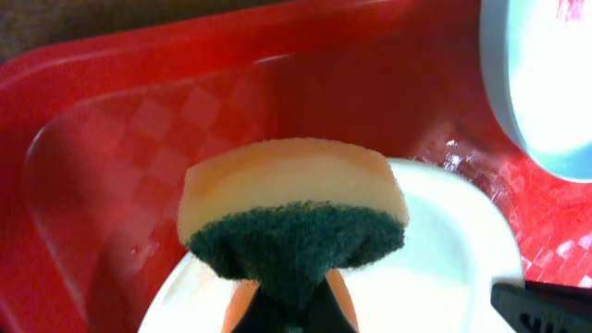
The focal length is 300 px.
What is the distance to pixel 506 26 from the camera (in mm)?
109

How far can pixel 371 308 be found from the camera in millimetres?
156

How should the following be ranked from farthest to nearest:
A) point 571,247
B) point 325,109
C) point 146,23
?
point 571,247, point 325,109, point 146,23

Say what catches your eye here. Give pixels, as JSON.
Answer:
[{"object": "yellow-and-green sponge", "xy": [291, 213]}]

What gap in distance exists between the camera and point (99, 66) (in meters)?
0.10

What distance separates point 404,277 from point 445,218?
0.123 ft

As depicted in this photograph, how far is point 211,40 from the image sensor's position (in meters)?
0.10

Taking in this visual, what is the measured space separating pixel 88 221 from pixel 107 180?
1.7 cm

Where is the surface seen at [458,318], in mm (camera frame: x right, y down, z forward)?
(92, 87, 171)

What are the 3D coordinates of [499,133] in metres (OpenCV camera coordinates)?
(0.106, -0.018, 0.157)

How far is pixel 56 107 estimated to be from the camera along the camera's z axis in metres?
0.10

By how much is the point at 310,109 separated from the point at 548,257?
18.3cm

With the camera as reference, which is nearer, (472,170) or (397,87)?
(397,87)

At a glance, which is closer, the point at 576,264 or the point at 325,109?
the point at 325,109

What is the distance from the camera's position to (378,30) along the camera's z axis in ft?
0.41

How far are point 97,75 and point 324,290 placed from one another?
97 millimetres

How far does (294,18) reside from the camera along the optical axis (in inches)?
4.27

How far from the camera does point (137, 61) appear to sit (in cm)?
9.9
